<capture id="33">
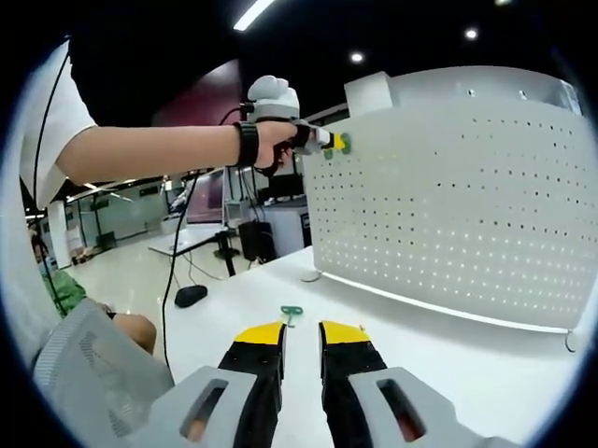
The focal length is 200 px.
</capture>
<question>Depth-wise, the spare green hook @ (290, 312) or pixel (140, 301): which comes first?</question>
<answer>The spare green hook @ (290, 312).</answer>
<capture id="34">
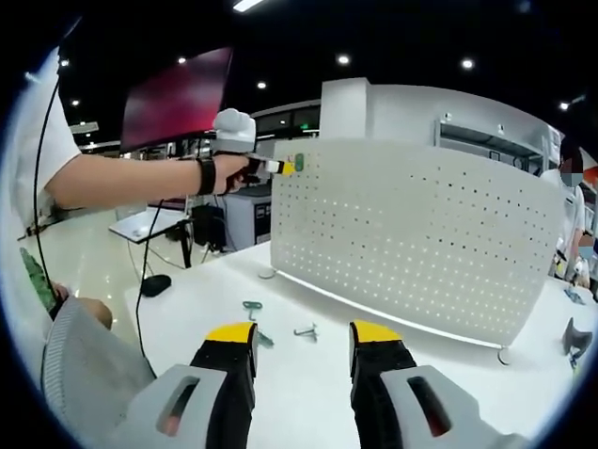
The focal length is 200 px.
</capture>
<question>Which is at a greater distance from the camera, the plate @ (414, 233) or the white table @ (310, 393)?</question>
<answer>The plate.</answer>
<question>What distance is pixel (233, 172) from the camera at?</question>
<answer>~31.2 centimeters.</answer>
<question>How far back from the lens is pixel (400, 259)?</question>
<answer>~35.3 centimeters.</answer>
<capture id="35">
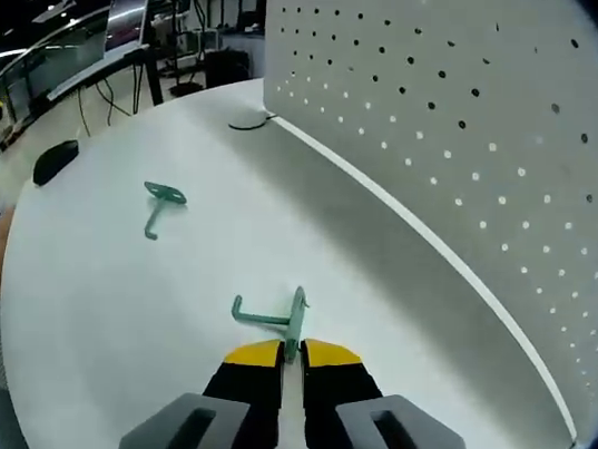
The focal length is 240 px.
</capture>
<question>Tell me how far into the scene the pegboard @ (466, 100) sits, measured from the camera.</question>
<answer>~10.7 centimeters.</answer>
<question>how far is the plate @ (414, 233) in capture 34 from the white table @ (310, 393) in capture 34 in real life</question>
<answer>~32.6 centimeters.</answer>
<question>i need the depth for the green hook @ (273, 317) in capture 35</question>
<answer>~12.8 centimeters.</answer>
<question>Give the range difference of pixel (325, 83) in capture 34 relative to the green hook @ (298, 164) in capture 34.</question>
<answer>~202.7 centimeters.</answer>
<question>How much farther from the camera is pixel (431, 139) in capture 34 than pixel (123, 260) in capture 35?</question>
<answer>189.1 centimeters.</answer>
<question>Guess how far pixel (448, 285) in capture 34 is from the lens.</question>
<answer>~29.3 centimeters.</answer>
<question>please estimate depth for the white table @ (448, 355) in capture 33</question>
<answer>~18.3 centimeters.</answer>
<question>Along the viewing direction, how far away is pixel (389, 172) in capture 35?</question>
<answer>~19.1 centimeters.</answer>
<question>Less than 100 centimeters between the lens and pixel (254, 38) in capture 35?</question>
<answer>No.</answer>
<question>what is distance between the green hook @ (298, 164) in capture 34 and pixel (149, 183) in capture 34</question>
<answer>~33.4 centimeters.</answer>
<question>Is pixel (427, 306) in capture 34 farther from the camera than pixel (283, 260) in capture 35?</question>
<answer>Yes.</answer>
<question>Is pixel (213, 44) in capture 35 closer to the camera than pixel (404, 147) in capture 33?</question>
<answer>No.</answer>
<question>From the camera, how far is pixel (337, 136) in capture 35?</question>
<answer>~22.1 centimeters.</answer>
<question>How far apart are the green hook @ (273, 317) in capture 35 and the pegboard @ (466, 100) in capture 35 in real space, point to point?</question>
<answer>~18.3 centimeters.</answer>
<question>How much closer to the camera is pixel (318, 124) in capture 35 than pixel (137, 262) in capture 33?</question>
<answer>278.7 centimeters.</answer>
